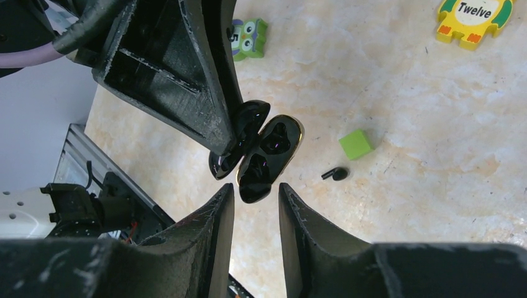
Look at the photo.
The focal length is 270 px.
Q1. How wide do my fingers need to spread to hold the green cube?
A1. 0.03 m

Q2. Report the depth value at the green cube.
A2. 0.28 m

